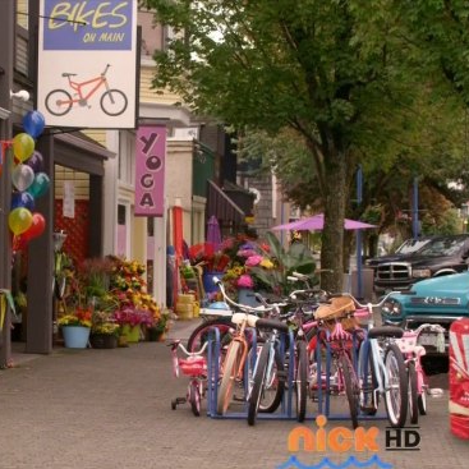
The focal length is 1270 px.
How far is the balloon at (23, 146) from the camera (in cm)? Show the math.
Endpoints: (22, 132), (22, 162)
True span ~ 35.1 cm
Apparent span = 162 - 132 = 30 px
Depth = focal length * true span / apparent span = 1270 * 35.1 / 30 = 1485.9 cm
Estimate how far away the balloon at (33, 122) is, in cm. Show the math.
Endpoints: (35, 110), (35, 138)
True span ~ 34.9 cm
Apparent span = 138 - 110 = 28 px
Depth = focal length * true span / apparent span = 1270 * 34.9 / 28 = 1583.0 cm
